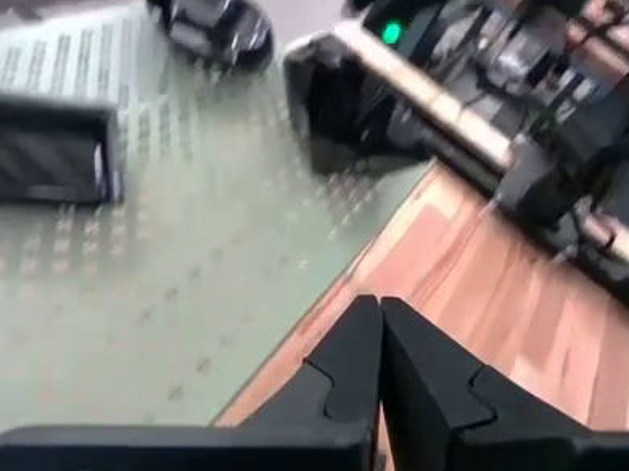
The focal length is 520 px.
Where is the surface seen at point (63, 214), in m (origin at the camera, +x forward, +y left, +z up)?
(0.232, 0.109, 0.009)

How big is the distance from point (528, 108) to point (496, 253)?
196.0 centimetres

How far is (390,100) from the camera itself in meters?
0.342

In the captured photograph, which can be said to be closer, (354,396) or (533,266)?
(354,396)

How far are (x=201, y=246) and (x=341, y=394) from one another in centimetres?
19.5

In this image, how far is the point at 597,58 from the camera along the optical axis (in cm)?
130.1

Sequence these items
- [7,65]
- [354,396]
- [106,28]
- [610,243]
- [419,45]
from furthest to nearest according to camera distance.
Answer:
1. [419,45]
2. [610,243]
3. [106,28]
4. [7,65]
5. [354,396]

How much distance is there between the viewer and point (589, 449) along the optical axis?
1.40 inches

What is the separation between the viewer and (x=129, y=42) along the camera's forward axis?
32.3 cm

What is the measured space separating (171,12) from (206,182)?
122 mm

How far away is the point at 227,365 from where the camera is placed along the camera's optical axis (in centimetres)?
21.7

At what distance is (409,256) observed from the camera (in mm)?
533

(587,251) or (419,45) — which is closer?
(587,251)

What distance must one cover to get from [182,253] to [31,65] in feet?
0.443

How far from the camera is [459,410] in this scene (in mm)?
62

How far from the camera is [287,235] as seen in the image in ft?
0.908

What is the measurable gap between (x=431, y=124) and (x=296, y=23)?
6.031 ft

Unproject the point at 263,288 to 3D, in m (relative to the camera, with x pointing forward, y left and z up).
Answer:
(0.249, 0.024, -0.025)

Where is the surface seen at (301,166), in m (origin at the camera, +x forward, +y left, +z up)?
(0.317, 0.007, 0.042)

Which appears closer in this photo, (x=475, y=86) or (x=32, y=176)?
(x=32, y=176)

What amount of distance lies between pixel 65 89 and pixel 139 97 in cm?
3.8

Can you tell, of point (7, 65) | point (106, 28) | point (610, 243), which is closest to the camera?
point (7, 65)

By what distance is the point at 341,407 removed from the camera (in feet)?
0.202
